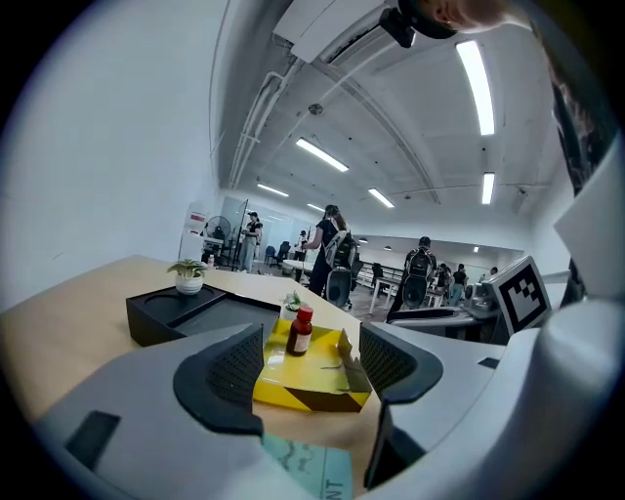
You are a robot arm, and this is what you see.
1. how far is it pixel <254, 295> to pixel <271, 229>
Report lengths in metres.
~5.385 metres
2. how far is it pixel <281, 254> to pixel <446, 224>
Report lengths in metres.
~6.177 metres
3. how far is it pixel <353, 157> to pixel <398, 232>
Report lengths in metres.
~3.219 metres
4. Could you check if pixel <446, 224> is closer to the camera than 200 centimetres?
No
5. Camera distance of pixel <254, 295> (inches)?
Close to 22.4 inches.
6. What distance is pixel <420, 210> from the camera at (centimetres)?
It's about 472.7 centimetres away.
